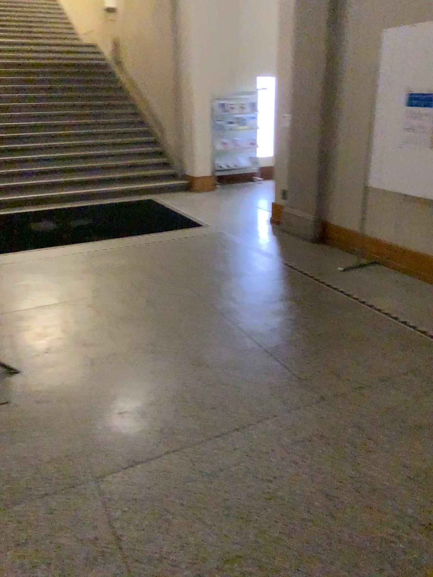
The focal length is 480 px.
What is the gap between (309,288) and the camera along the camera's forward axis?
3.94m

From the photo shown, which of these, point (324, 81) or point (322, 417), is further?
point (324, 81)

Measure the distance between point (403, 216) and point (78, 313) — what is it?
2.75m

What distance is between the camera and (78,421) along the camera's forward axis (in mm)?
2363

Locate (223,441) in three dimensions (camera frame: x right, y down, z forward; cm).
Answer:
(4, 74, 221)

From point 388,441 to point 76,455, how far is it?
55.5 inches

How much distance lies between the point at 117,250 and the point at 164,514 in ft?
11.5

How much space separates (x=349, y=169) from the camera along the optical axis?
4711mm

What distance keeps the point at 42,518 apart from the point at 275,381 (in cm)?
136

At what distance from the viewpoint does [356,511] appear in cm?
183

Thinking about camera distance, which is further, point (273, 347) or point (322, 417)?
point (273, 347)

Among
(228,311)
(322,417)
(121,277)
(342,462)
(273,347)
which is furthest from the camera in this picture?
(121,277)

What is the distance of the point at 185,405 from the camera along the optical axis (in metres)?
2.49

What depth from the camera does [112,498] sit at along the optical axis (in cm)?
190

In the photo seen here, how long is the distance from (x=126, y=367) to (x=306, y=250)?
270cm

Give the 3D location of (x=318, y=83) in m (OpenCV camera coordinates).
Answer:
(1.02, -1.99, 4.77)

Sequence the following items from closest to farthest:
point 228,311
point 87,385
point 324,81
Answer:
point 87,385, point 228,311, point 324,81

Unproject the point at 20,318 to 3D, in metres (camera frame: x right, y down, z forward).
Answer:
(-1.44, 0.26, 3.51)

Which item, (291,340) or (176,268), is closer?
(291,340)

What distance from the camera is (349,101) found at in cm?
454

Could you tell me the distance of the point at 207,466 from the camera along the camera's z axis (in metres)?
2.06

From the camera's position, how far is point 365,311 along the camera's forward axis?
3.50m

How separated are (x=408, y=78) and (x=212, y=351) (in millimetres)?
2491
